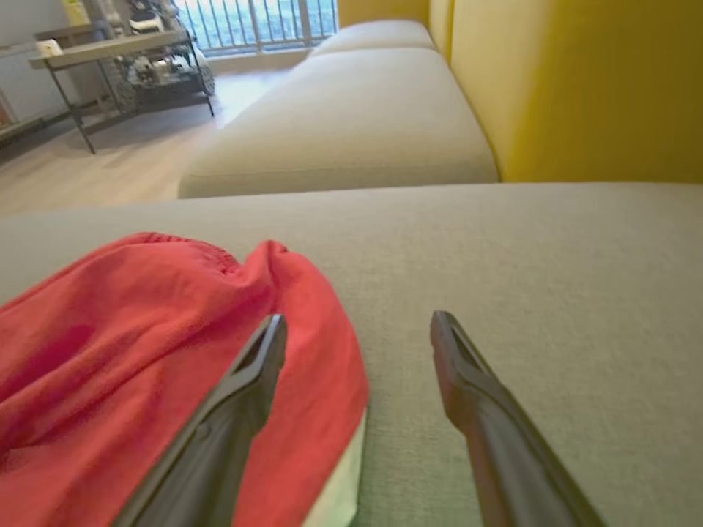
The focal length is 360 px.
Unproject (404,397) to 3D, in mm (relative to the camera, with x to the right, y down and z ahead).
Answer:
(29, 74, 193)

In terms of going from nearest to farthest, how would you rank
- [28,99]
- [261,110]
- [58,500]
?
[58,500] → [261,110] → [28,99]

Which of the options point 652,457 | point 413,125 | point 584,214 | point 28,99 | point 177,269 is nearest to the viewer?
point 652,457

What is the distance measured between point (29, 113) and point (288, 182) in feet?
8.100

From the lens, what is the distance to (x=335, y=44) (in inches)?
67.90

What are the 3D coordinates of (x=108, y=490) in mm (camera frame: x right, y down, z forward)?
(-101, 94, 140)

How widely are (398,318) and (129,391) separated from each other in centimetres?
15.8

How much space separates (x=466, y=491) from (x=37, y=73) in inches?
120.58

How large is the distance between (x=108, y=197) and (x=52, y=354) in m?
1.570

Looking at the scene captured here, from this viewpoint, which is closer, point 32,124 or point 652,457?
point 652,457

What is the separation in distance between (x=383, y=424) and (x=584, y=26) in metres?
0.509

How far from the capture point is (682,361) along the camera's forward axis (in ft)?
0.640

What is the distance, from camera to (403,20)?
7.838ft

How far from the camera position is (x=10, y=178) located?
1803 millimetres

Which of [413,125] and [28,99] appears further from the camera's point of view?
[28,99]

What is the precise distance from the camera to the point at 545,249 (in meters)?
0.287

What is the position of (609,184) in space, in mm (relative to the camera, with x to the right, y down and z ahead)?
(294, -90, 411)

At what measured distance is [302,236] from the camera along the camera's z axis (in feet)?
1.094

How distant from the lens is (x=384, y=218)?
35.0cm

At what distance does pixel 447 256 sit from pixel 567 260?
0.090m

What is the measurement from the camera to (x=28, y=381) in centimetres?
17.6

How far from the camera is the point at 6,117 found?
2.029 metres
